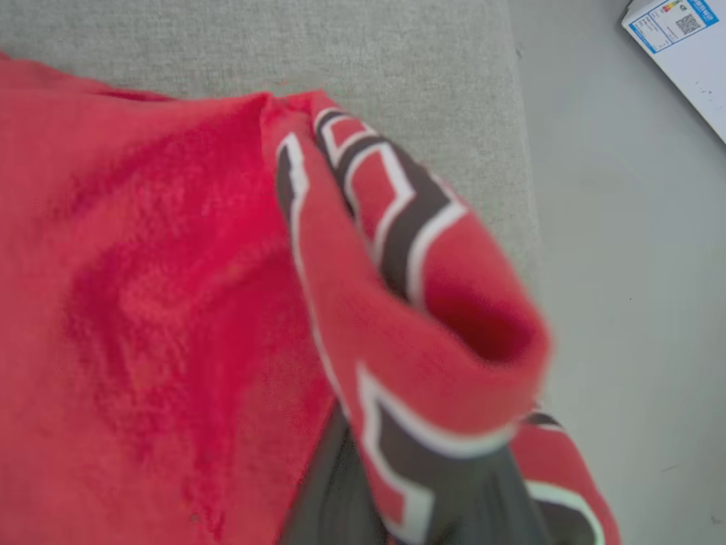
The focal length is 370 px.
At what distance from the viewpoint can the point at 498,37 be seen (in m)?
0.166

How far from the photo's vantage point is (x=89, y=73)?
0.411 feet

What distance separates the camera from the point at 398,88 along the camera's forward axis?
0.499 feet

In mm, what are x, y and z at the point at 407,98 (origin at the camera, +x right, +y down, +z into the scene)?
(18, -73, 153)

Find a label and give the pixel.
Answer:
(672, 23)

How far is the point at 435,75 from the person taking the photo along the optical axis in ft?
0.514

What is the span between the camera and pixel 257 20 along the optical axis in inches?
5.40

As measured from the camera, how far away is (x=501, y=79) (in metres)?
0.165

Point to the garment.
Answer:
(112, 288)

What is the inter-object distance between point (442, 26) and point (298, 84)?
7.3 centimetres

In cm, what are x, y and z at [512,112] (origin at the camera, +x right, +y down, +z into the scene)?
(7.0, -7.6, 16.5)

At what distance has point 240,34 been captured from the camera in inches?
5.35

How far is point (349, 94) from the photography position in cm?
14.6

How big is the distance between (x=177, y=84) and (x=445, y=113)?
0.103 metres

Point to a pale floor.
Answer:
(680, 341)
